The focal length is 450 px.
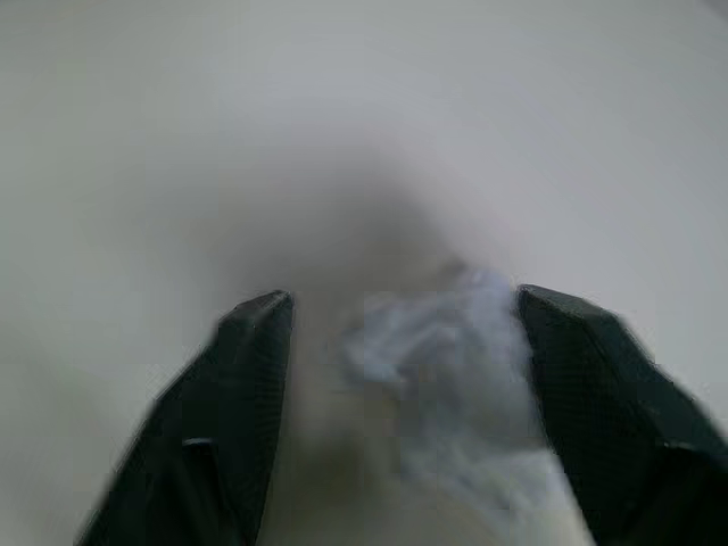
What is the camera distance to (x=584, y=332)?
0.235 feet

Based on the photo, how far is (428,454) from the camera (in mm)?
87

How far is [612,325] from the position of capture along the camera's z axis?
0.232 feet

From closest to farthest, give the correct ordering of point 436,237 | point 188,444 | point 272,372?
1. point 188,444
2. point 272,372
3. point 436,237

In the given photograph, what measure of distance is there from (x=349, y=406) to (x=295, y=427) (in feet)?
0.040

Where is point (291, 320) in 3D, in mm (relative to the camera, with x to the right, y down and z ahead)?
(-14, 11, 98)

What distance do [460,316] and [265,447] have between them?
4.5 cm

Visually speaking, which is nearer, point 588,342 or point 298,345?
point 588,342

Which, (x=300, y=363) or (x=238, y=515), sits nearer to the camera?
(x=238, y=515)

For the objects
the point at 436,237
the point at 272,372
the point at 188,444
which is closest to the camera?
the point at 188,444

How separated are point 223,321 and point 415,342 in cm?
3.9

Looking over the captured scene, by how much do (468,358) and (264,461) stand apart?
0.139 feet

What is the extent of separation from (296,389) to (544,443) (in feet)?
0.167

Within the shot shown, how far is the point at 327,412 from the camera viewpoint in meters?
0.096

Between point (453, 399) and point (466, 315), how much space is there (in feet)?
0.056

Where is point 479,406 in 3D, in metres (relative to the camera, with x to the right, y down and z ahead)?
(0.023, 0.026, 0.086)

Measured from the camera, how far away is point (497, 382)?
8.6 cm

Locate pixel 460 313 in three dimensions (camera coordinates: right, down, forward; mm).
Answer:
(21, 9, 93)

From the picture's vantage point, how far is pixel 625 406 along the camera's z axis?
2.49 inches

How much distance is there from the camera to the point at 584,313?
74 millimetres

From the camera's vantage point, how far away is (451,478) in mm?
85

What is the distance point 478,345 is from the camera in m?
0.089

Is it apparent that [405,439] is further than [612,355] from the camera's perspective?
Yes
